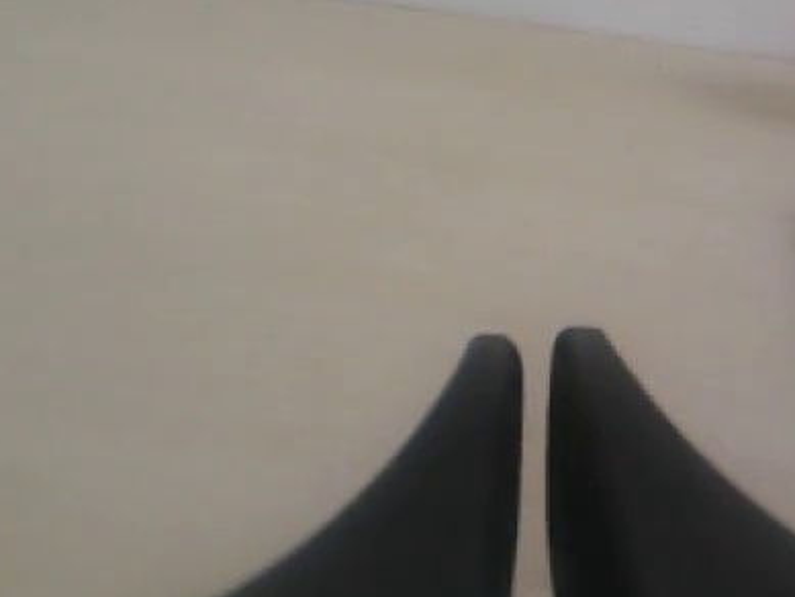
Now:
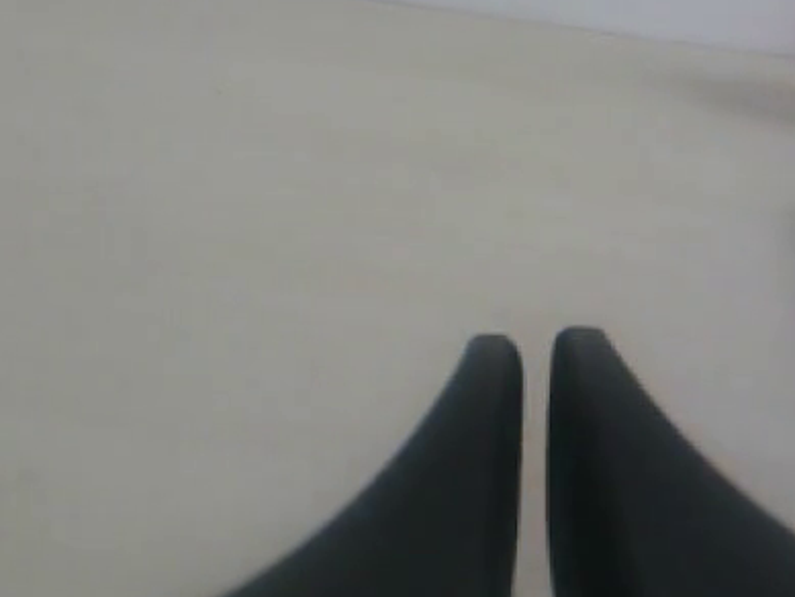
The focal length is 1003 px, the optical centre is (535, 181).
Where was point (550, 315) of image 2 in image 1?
[550, 316]
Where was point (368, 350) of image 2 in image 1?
[368, 352]
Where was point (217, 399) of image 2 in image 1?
[216, 401]
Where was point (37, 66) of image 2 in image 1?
[38, 68]
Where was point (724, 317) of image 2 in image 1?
[724, 320]
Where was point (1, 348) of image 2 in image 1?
[0, 349]
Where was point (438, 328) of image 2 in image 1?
[438, 330]
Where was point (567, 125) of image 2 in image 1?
[567, 128]
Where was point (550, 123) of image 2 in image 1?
[551, 126]
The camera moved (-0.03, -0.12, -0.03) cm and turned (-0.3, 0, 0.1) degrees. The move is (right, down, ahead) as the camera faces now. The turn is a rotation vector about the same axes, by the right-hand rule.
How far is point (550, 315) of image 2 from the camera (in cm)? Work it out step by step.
In image 1: (550, 316)
Lens distortion: small
Corrected for the turn = (550, 316) rotated by (0.3, 0, -0.1) degrees = (550, 311)
Parallax in y = 311 − 315 = -4 px, too small to triangulate
Depth ≈ 42.8 cm
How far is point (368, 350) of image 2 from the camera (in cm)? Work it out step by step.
In image 1: (368, 352)
Lens distortion: small
Corrected for the turn = (368, 352) rotated by (0.3, 0, -0.1) degrees = (368, 347)
Parallax in y = 347 − 350 = -3 px, too small to triangulate
Depth ≈ 39.8 cm
